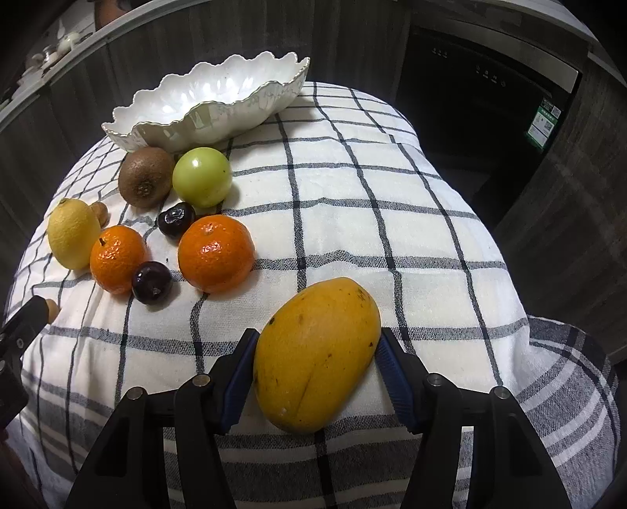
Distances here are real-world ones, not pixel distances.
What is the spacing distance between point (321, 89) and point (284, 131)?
0.176 m

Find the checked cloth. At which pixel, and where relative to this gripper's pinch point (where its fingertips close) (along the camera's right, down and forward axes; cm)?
[352,219], offset (2.5, -7.3, 4.3)

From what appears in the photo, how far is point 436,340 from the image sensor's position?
5.00 inches

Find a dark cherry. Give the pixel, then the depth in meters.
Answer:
(152, 282), 0.119 meters

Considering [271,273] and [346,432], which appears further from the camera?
[271,273]

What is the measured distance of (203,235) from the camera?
0.118 m

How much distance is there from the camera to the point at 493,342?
0.409ft

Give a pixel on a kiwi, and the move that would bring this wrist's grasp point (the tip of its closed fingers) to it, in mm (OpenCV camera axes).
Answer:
(145, 177), offset (-141, -112, 21)

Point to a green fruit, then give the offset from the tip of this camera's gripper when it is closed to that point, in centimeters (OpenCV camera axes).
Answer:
(202, 177), offset (-8.2, -10.1, 1.8)

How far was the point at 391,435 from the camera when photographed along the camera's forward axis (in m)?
0.099

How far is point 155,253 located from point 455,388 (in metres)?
0.194

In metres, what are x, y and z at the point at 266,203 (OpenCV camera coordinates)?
(-0.039, -0.051, 0.180)

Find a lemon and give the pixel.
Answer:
(74, 233)

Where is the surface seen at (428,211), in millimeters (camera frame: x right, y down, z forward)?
(93, -48, 182)

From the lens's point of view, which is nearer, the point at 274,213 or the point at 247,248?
the point at 247,248

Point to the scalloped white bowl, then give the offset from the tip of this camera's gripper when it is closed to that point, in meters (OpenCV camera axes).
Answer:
[164, 135], offset (-0.142, -0.160, 0.036)

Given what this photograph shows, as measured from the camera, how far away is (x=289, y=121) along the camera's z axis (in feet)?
0.843

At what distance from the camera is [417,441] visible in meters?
0.096

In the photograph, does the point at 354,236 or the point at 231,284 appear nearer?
the point at 231,284

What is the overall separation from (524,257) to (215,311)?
0.486m

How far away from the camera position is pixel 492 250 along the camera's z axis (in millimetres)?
164

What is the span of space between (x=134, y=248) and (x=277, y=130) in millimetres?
203

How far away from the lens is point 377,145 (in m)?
0.231
